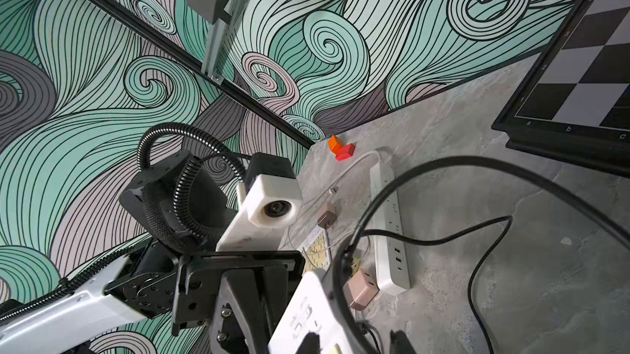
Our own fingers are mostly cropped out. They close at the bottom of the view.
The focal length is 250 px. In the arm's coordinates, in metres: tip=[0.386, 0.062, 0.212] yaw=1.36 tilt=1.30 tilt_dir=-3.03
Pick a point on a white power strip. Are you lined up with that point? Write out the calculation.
White power strip: pixel (391, 262)
Spot straight below the gripper: (360, 347)
Error right in the picture ≈ -0.120 m (measured parallel to the ground, though from here the point appears right of the landing spot)
Error up in the picture ≈ 0.140 m
Picture right, in the arm's axes = (cos(yaw), sin(yaw)) = (cos(1.36), sin(1.36)) = (0.209, 0.978)
Picture up, in the arm's axes = (-sin(yaw), cos(yaw)) = (-0.978, 0.209)
Move = error right × picture right + error up × picture up = -0.120 × (0.209, 0.978) + 0.140 × (-0.978, 0.209) = (-0.162, -0.088) m
Goal = tip + move = (0.386, 0.062) + (-0.162, -0.088) = (0.224, -0.026) m
Length of the move = √((-0.162)² + (-0.088)²) = 0.184 m
Lined up (within 0.02 m)? 0.184 ≥ 0.02, so no
